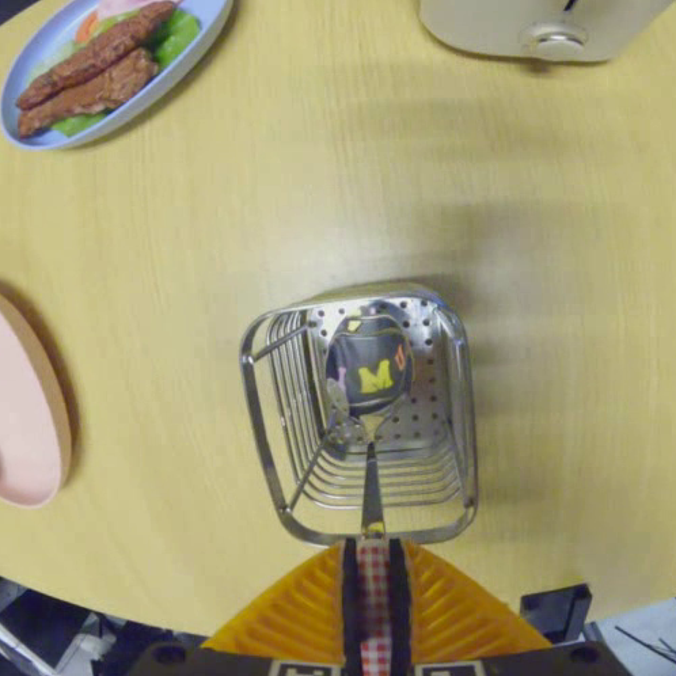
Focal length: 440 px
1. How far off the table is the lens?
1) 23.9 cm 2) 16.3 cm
1
